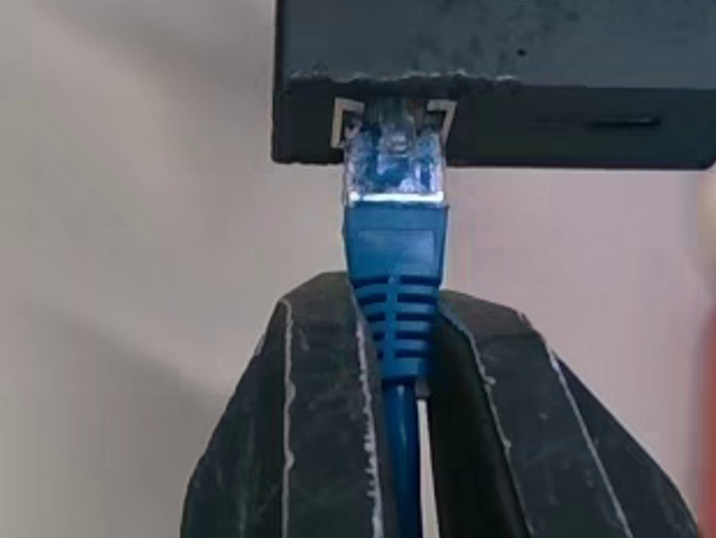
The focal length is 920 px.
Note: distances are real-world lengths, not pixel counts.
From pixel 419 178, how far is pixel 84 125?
0.124 m

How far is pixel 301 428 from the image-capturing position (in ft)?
0.226

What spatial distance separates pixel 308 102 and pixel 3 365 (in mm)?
97

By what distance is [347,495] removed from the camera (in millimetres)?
63

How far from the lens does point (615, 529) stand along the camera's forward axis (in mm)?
64

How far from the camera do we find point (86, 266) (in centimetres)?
19.4

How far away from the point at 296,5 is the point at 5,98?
0.357ft

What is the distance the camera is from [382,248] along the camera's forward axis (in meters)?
0.101

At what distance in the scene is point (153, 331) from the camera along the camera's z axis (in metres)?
0.204

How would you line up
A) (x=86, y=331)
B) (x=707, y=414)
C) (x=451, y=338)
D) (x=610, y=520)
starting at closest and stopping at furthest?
(x=610, y=520) → (x=451, y=338) → (x=86, y=331) → (x=707, y=414)

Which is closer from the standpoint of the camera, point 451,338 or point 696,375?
point 451,338

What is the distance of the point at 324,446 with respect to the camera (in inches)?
2.63

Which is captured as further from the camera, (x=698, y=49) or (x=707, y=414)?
(x=707, y=414)

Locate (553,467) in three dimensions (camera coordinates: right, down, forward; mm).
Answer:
(14, 14, 67)

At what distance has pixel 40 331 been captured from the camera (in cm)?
18.0

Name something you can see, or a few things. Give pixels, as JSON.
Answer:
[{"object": "blue Ethernet cable", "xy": [398, 278]}]

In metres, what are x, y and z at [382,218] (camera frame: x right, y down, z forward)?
(0.003, -0.006, 0.103)
